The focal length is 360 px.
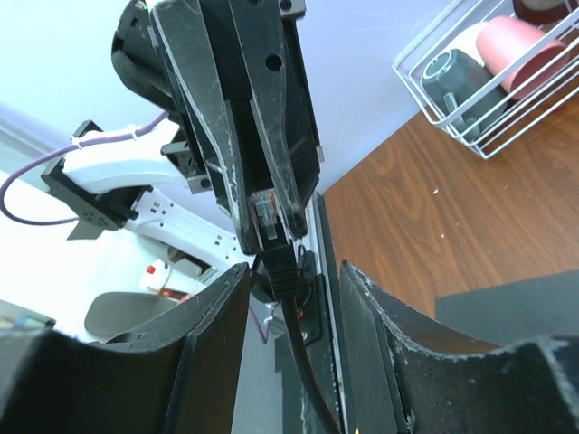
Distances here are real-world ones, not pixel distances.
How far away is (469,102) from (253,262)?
1.252ft

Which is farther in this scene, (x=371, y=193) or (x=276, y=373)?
(x=371, y=193)

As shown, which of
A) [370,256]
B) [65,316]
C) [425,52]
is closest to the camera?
[370,256]

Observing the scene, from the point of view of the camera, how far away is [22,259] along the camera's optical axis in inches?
59.45

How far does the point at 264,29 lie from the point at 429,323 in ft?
0.459

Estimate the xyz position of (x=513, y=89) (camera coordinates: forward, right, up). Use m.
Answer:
(0.468, 0.288, 0.178)

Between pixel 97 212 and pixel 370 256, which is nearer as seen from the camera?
pixel 97 212

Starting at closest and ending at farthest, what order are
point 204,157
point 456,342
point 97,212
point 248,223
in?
point 456,342
point 248,223
point 204,157
point 97,212

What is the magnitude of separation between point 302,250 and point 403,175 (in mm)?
248

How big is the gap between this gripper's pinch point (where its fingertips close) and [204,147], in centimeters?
6.4

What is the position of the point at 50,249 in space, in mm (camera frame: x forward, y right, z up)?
(1567, -1098, -118)

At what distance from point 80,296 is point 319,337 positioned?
144.7cm

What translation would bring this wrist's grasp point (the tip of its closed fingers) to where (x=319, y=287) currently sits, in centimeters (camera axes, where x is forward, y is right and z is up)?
(49.8, 4.3, -9.9)

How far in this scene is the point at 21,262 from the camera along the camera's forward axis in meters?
1.508

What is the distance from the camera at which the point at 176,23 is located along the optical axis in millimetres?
157

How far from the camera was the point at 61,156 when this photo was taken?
425 millimetres

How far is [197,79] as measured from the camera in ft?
0.498

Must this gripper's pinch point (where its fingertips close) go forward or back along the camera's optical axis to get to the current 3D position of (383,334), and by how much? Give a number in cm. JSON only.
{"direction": "back", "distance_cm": 7.2}

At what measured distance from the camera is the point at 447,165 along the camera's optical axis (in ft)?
1.885

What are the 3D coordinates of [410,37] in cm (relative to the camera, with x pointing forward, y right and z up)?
(65.5, 21.1, 34.4)

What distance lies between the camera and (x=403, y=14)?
0.633 metres

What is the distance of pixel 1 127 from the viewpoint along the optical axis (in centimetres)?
70.1

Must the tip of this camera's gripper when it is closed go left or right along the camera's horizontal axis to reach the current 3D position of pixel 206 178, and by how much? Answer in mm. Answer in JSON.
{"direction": "left", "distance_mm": 48}

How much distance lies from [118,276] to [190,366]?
6.056ft

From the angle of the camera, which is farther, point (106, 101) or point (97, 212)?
point (106, 101)

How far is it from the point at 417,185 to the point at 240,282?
0.546 m

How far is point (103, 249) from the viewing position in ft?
5.491
